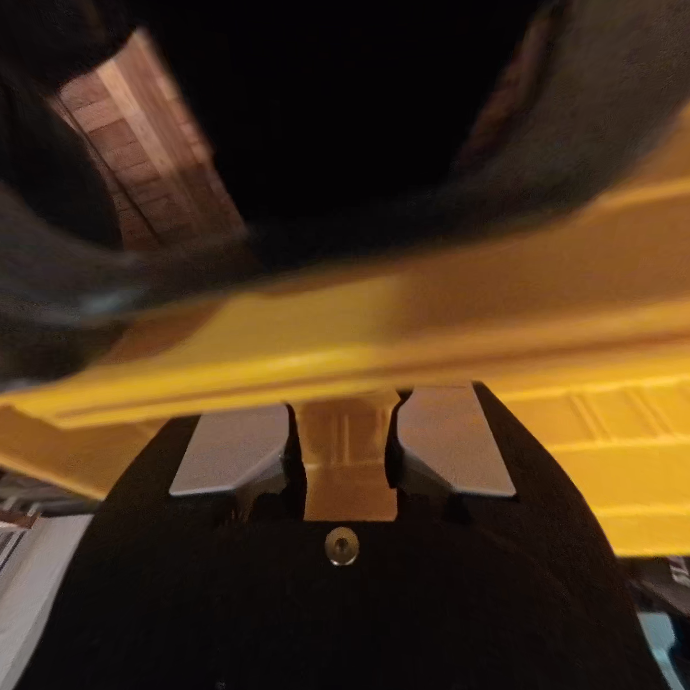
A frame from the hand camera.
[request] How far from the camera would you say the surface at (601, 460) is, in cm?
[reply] 11.8 centimeters
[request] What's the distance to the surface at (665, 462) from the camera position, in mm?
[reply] 114 millimeters
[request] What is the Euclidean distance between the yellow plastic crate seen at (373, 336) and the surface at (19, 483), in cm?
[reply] 419.4 centimeters
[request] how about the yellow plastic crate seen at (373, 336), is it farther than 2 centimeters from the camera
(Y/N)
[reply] Y
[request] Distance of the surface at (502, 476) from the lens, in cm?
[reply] 6.5 centimeters
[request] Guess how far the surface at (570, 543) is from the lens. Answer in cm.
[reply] 5.4 centimeters
